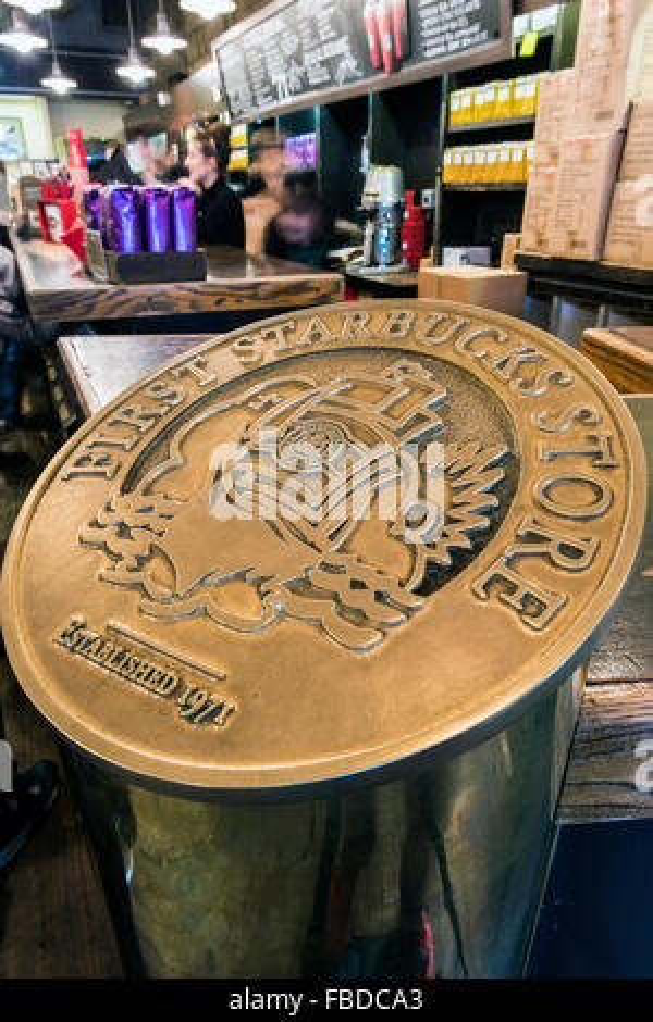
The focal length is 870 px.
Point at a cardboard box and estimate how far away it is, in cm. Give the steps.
Location: (584, 194)
Edge pixels: (571, 257), (597, 135)
Apparent size = √((597 - 571)² + (257 - 135)²) = 125 px
Actual size ≈ 37.1 cm
Distance = focal length × actual size / apparent size = 870 × 37.1 / 125 = 258.2 cm
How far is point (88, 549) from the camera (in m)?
1.36
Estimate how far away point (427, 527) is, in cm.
129.9
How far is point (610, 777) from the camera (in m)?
1.30
